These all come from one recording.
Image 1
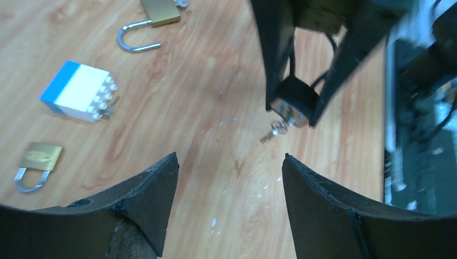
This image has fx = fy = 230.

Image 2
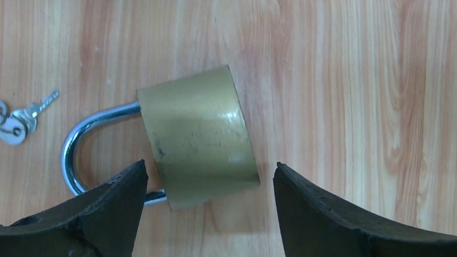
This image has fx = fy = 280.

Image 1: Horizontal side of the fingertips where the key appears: left
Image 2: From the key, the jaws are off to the right as seen in the photo.
